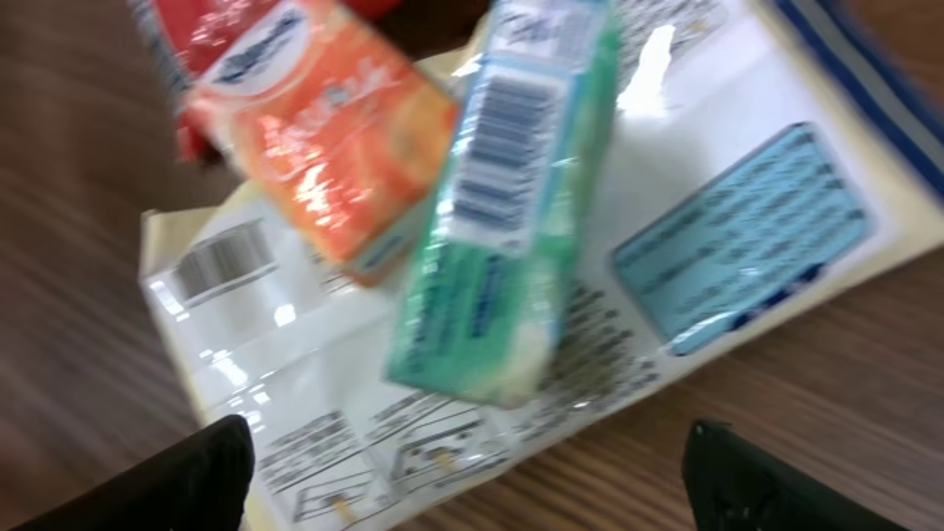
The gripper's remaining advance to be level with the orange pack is 56 millimetres.
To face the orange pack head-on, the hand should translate 38 millimetres left and 56 millimetres up.
